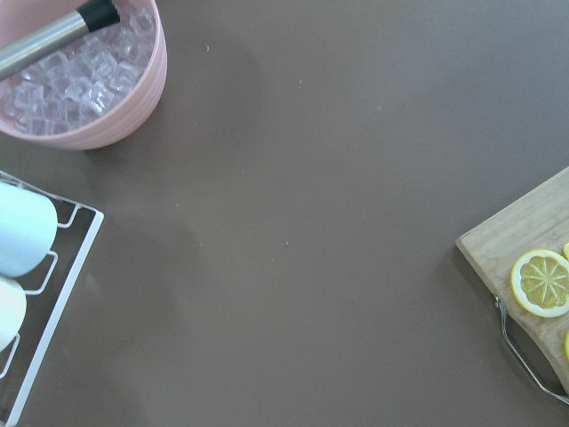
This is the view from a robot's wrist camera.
Input: What's the camera depth reading for the spot at pixel (x=401, y=142)?
Output: Measured from the camera, the spot at pixel (x=401, y=142) is 439 millimeters away.
Input: what depth is the spot at pixel (x=151, y=185) at
Output: The z-distance from the camera to the spot at pixel (x=151, y=185) is 456 millimeters.
Input: Am I right that the spot at pixel (x=4, y=269) is closer to the camera than the spot at pixel (x=523, y=197), or not?
Output: yes
Input: How far off is the spot at pixel (x=292, y=24) from whoever took this picture?
Output: From the viewpoint of this photo, the spot at pixel (x=292, y=24) is 491 millimeters away.
Input: Between the spot at pixel (x=155, y=44) and the spot at pixel (x=4, y=269), how far is it?
Output: The spot at pixel (x=155, y=44) lies at a distance from the spot at pixel (x=4, y=269) of about 240 millimeters.
